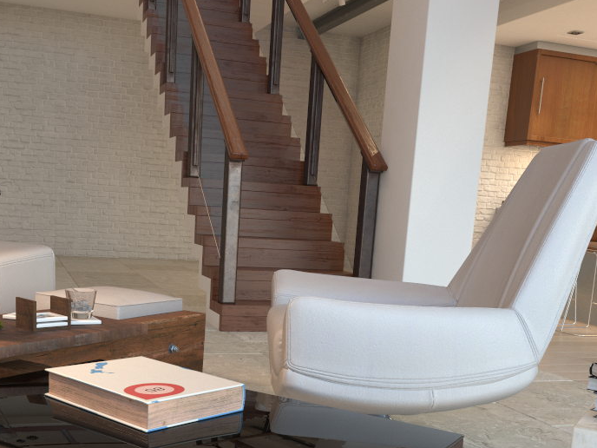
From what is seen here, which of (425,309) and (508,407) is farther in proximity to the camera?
(508,407)

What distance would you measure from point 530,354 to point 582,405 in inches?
52.0

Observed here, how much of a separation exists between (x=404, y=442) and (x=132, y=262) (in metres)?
8.00

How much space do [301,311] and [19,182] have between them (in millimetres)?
8098

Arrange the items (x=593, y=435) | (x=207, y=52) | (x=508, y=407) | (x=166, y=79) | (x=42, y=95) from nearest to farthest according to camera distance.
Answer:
(x=593, y=435)
(x=508, y=407)
(x=207, y=52)
(x=166, y=79)
(x=42, y=95)

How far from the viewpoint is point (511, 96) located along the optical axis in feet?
31.9

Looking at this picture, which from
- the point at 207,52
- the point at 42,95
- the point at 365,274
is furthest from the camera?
the point at 42,95

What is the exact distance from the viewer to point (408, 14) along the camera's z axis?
471 centimetres

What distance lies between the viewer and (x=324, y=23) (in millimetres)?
9765

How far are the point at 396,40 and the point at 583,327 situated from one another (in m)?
2.61

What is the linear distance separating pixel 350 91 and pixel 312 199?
17.2 feet

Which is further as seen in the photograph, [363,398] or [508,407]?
[508,407]

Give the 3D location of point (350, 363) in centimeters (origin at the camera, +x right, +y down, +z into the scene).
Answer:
(13, 35, 190)

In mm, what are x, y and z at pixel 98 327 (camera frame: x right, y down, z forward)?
(-566, 290, 2105)

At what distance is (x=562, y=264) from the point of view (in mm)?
2150

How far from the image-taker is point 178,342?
2597 millimetres

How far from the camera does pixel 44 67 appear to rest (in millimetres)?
9310

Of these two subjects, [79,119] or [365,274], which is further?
[79,119]

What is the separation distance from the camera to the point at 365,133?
16.5ft

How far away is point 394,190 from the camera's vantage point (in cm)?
470

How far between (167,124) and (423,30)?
244cm

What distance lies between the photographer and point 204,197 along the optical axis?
5.20 m

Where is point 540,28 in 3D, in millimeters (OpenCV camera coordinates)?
(2594, -2056, 8789)
